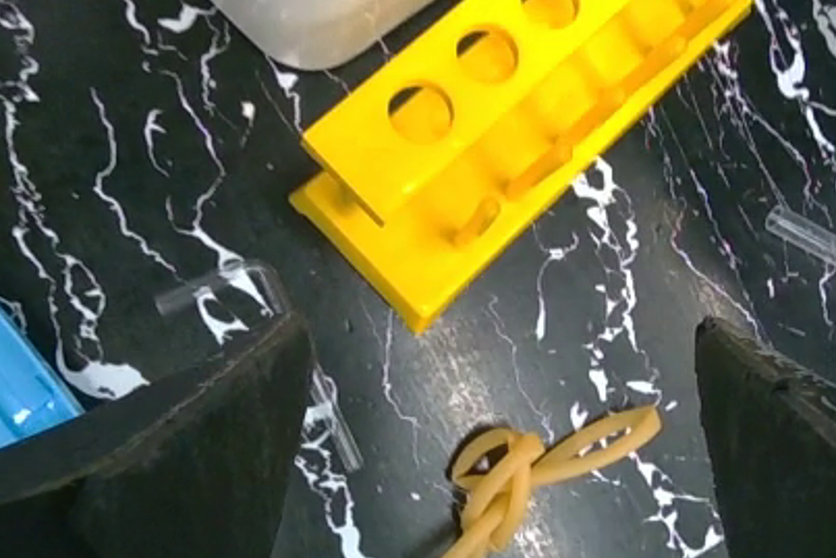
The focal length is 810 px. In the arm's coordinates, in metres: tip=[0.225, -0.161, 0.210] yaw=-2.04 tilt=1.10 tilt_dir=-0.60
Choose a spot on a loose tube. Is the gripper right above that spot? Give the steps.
Loose tube: pixel (834, 254)
Going straight down, the gripper lands at: (380, 372)
Gap right in the image ≈ 0.221 m
Gap up in the image ≈ 0.062 m
Image right, in the arm's axes = (cos(yaw), sin(yaw)) = (cos(-2.04), sin(-2.04)) = (-0.452, -0.892)
Image up, in the arm's axes = (-sin(yaw), cos(yaw)) = (0.892, -0.452)
Move = gap right · image right + gap up · image up = 0.221 · (-0.452, -0.892) + 0.062 · (0.892, -0.452) = (-0.045, -0.225) m
New position = tip + move = (0.225, -0.161) + (-0.045, -0.225) = (0.180, -0.386) m
Distance to move = √((-0.045)² + (-0.225)²) = 0.229 m
Lined up (within 0.02 m)? 0.229 ≥ 0.02, so no
